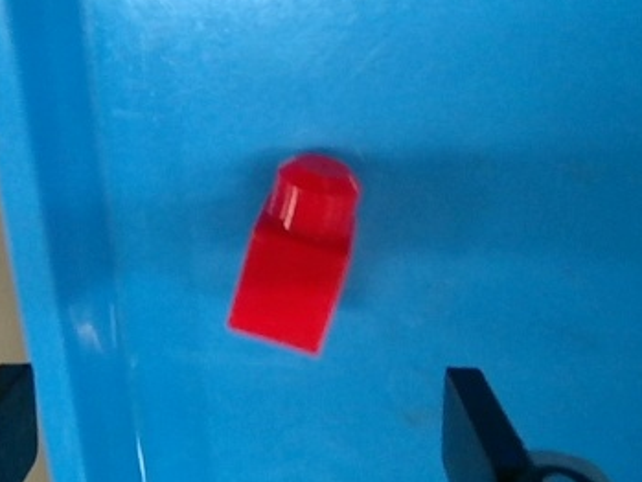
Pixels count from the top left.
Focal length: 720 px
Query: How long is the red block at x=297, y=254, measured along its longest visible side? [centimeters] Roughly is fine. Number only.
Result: 6
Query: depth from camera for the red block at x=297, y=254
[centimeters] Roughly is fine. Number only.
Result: 21
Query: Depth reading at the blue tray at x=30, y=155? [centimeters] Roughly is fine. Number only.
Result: 22
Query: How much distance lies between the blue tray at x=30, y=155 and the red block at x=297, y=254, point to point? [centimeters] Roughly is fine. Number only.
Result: 9
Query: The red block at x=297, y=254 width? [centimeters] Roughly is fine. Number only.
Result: 3
